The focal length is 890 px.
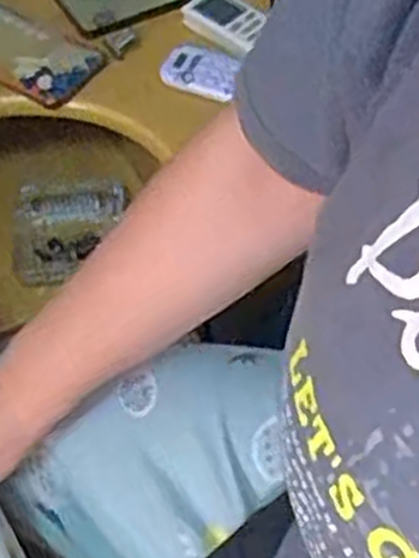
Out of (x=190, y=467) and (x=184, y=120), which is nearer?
(x=190, y=467)

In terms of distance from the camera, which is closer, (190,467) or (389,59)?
(389,59)

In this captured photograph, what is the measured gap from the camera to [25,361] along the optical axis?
0.50 metres

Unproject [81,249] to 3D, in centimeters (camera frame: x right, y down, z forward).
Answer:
(-12.4, -3.0, 87.3)

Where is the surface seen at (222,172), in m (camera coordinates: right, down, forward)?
(0.007, -0.054, 0.444)

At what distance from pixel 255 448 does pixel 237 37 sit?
406 millimetres

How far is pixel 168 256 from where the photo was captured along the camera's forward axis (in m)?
0.46

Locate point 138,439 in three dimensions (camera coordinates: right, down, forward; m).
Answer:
(-0.044, 0.100, 0.564)

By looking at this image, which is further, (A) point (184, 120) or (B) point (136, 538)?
(A) point (184, 120)

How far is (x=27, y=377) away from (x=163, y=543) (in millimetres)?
132

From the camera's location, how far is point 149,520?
0.55 metres

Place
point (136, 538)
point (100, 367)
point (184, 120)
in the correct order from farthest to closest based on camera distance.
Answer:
1. point (184, 120)
2. point (136, 538)
3. point (100, 367)

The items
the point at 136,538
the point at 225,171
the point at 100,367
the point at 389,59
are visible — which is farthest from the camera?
the point at 136,538

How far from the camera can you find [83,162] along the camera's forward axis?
3.127ft

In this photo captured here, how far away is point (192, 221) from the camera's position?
0.45 meters

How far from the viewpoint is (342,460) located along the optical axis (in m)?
0.27

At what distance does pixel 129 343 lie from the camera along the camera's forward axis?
1.592 ft

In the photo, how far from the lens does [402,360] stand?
0.852ft

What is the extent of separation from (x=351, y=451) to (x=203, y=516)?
0.920 ft

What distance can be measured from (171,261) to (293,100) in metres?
0.13

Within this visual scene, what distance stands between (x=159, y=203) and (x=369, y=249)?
210 mm

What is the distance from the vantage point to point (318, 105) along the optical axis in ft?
1.11

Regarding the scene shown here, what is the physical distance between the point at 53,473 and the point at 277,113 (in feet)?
1.00
